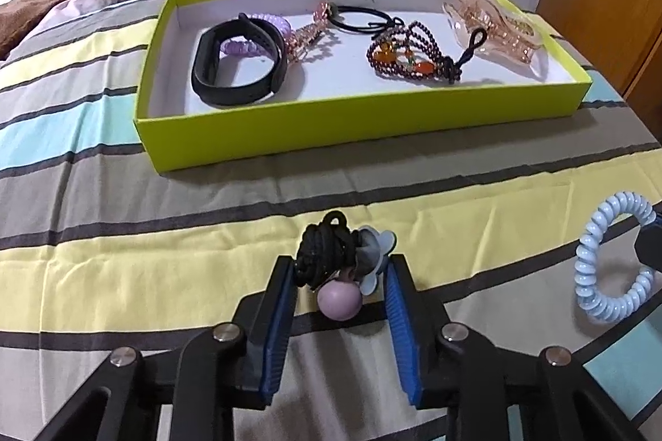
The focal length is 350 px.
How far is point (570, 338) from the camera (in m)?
0.121
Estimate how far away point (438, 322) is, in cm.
8.3
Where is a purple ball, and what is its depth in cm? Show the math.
Pixel: (338, 299)
Edges: (317, 297), (361, 304)
Apparent size = √((361 − 317)² + (304 − 297)²) = 45 px
Real size ≈ 1.5 cm
Depth = focal length × real size / apparent size = 350 × 1.5 / 45 = 11.7 cm
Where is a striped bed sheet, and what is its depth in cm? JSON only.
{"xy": [60, 252], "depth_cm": 12.4}
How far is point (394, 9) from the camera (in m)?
0.277
